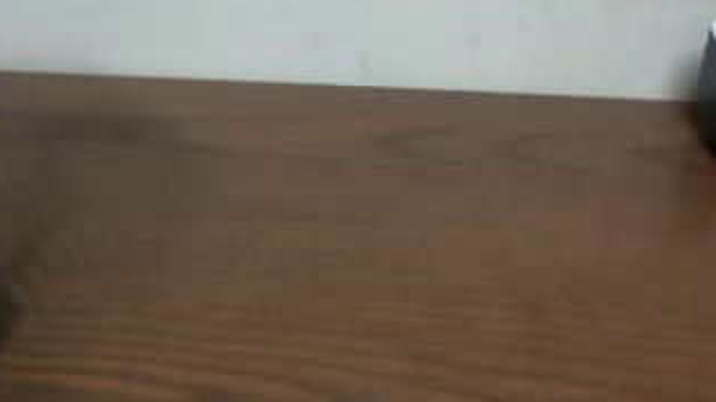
[request] Compared with the point at x=46, y=197, is the point at x=414, y=267 closer to the camera? (yes/no)
[reply] yes
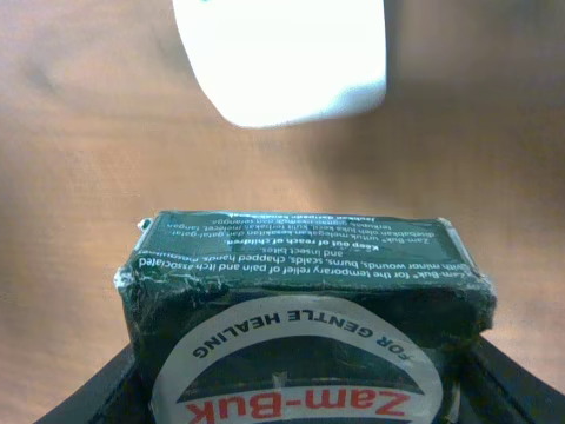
[request] Compared with the point at x=159, y=356, is the point at x=33, y=335 closer to the camera? (yes/no)
[reply] no
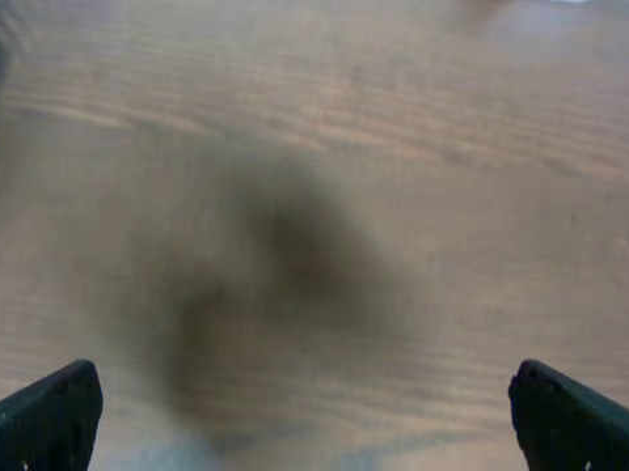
[request] Compared with the point at x=569, y=43, is the point at x=523, y=148 closer to the camera? (yes/no)
[reply] yes
